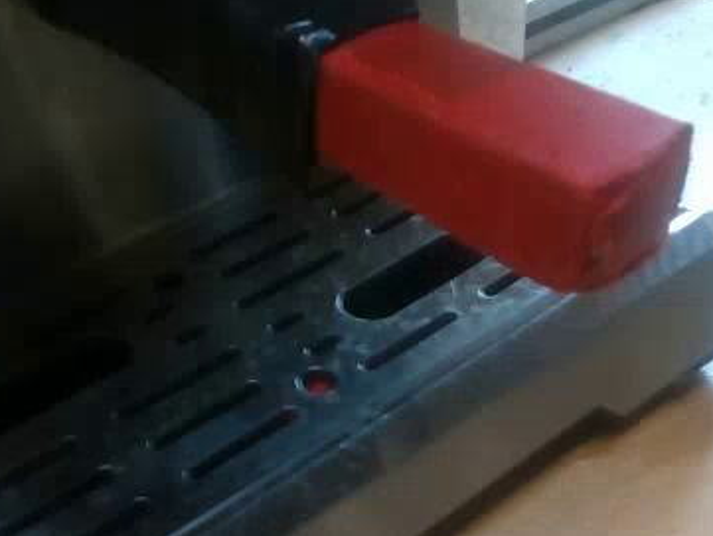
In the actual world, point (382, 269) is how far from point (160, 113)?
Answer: 83 mm
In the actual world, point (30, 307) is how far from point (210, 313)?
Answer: 55 mm
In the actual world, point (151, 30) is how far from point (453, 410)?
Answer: 161 mm
